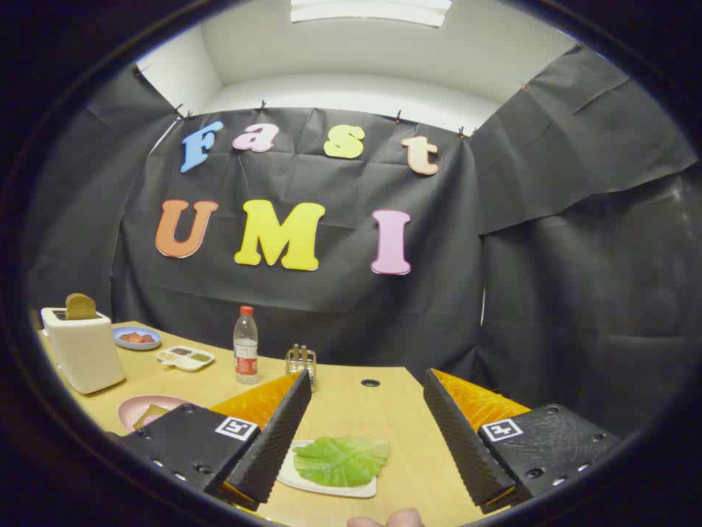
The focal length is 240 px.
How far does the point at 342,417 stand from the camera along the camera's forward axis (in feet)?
1.235

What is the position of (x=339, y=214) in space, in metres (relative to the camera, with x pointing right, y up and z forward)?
(-0.052, 0.241, 1.004)

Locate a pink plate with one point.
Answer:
(137,410)

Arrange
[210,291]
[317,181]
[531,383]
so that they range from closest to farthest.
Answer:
[531,383]
[210,291]
[317,181]

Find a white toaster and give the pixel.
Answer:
(82,348)

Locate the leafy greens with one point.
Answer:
(339, 460)

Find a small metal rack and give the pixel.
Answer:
(301, 361)

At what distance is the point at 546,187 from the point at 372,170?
777mm

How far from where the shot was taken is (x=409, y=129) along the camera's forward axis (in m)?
1.081

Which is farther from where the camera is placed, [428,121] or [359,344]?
[428,121]

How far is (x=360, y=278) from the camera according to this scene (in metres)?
0.967

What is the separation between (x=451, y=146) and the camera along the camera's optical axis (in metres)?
1.060

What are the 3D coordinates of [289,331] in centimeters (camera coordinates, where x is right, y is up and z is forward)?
(-25.6, -31.4, 89.6)

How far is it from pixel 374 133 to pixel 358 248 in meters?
0.728

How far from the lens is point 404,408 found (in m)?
0.414

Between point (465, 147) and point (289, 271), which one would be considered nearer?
point (289, 271)

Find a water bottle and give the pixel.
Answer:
(246,345)

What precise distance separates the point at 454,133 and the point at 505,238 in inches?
31.55

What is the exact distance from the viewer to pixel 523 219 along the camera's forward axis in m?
0.701

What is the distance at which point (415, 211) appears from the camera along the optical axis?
3.325 feet

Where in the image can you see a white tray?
[360, 489]

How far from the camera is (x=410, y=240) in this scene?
1000mm

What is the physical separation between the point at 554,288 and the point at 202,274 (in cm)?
133.3
